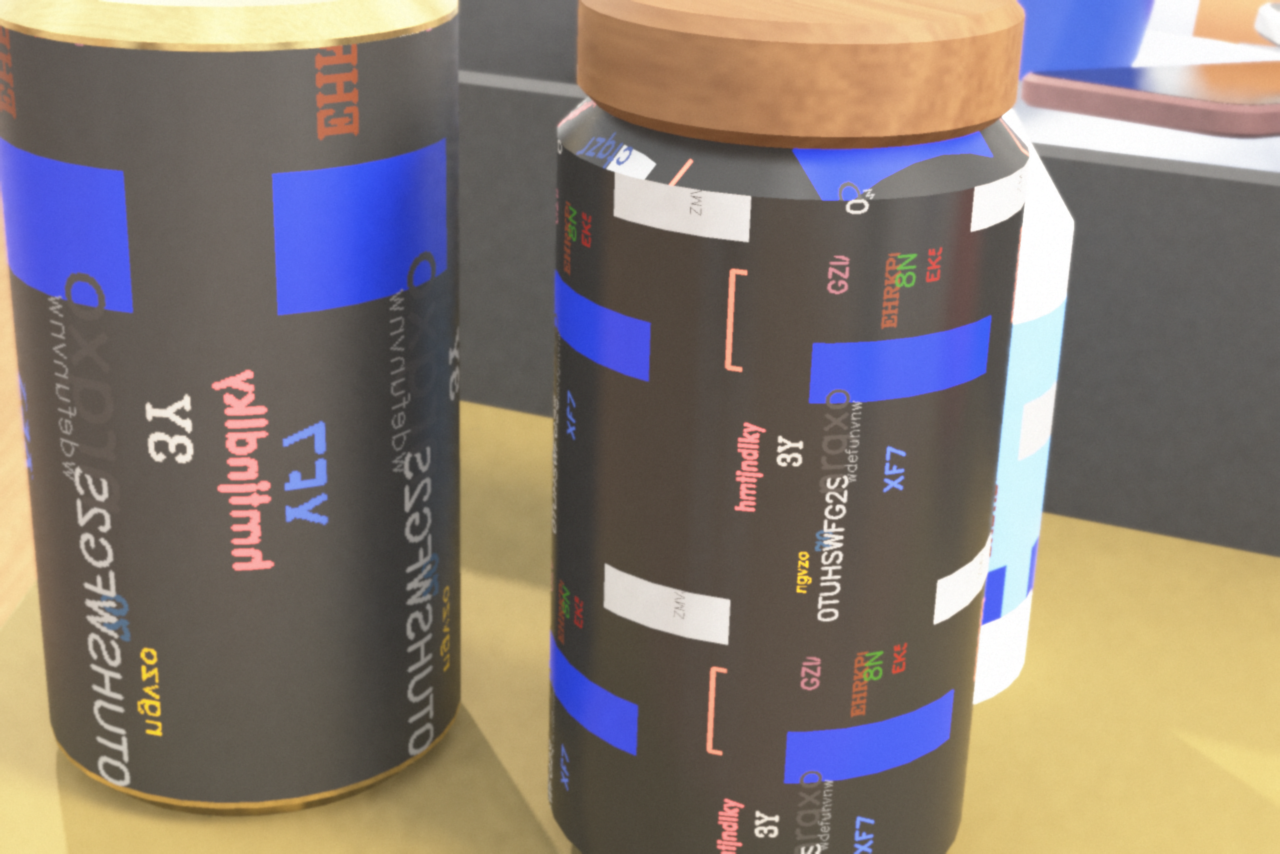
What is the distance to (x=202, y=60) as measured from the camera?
10.08 inches

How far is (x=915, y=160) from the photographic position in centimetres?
24.1

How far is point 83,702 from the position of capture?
300 millimetres

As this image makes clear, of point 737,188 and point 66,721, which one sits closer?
point 737,188

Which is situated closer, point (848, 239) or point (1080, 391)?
point (848, 239)

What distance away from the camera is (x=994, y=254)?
0.25 meters

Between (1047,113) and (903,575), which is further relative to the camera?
(1047,113)

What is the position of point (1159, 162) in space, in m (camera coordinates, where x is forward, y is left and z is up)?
(0.390, -0.101, 0.052)

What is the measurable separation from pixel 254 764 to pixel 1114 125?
45.4 cm

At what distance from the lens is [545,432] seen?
1.477 ft

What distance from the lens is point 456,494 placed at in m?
0.31

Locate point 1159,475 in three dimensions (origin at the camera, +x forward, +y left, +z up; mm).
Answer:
(404, -105, -10)

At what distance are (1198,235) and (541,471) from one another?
5.66 inches

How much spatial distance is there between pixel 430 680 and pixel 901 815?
0.08 m

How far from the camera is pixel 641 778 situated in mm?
272

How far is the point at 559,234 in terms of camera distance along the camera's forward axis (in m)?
0.26

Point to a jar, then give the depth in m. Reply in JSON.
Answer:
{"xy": [778, 418], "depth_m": 0.247}

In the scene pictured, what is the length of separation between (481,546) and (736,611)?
0.14m
